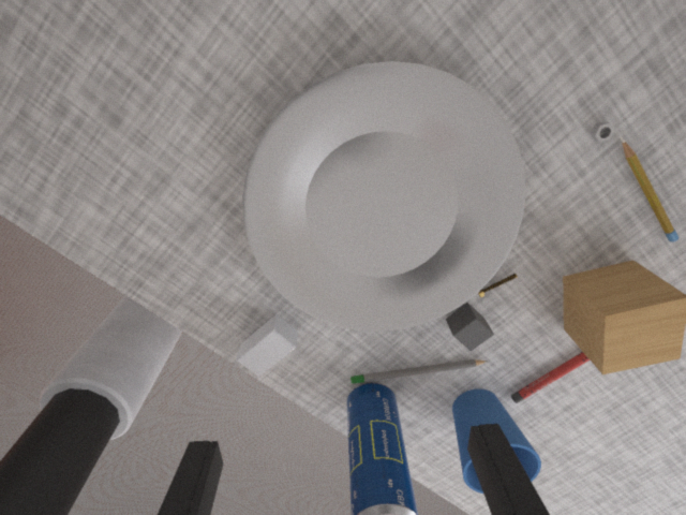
Say the depth of the can located at (377, 454). Use centimeters. Just the number.
=> 33.4
When you look at this photo, can you tell me which of the two, point (21, 300) or point (66, 147), is positioned farther away from the camera that took it?
=> point (21, 300)
depth of the pen located at (416, 370)
Use centimeters. Just the number.
=> 39.9
Depth reading at the nut located at (606, 134) in centimeters? Just the number.
=> 30.1
